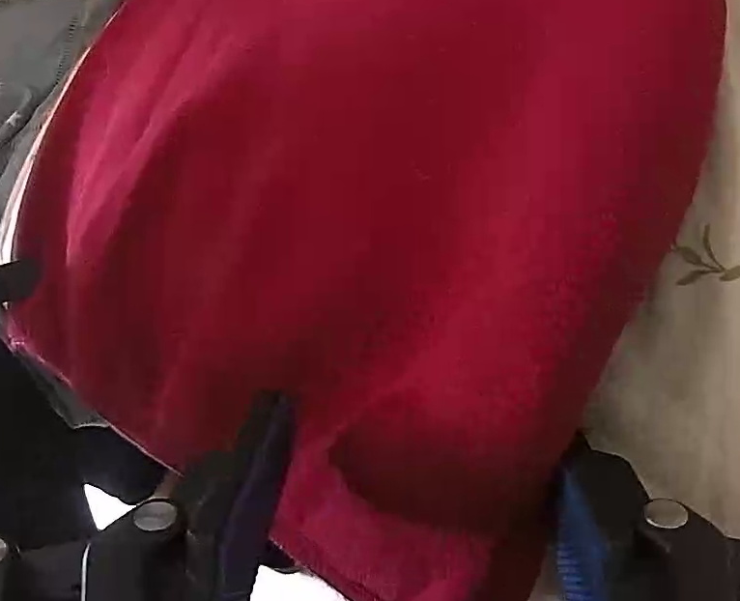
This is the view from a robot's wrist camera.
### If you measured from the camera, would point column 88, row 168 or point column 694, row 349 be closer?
Point column 694, row 349

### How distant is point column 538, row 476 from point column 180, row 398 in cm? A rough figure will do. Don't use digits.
Ten centimetres

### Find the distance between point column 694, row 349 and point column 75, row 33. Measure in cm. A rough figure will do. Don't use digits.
Fifty-four centimetres

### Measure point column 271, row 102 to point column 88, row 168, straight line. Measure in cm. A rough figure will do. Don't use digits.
Thirteen centimetres

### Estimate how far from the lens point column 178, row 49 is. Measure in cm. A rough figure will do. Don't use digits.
Twenty-two centimetres

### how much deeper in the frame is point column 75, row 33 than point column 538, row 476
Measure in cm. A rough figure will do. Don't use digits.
Thirty-six centimetres

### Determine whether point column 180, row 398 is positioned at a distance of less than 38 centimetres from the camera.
Yes

